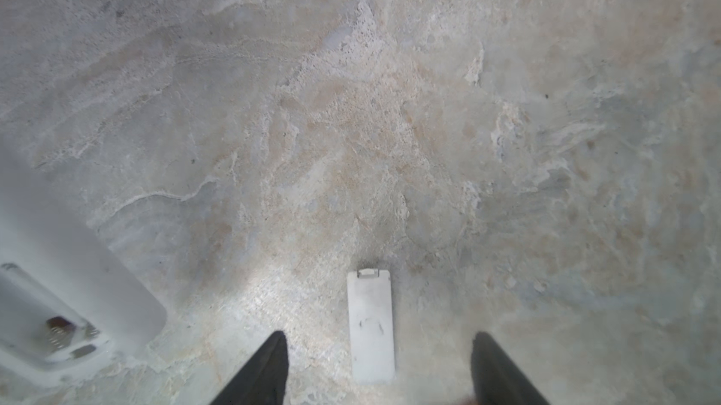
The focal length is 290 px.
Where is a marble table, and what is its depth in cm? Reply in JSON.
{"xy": [435, 82], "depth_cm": 17.8}
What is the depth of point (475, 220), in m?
0.171
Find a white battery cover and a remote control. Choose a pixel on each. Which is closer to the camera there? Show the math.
White battery cover: pixel (372, 327), depth ≈ 16.3 cm
Remote control: pixel (56, 313), depth ≈ 10.5 cm
Comparison: 10.5 < 16.3
Closer to the camera: remote control
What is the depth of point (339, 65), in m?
0.183
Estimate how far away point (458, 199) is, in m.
0.172
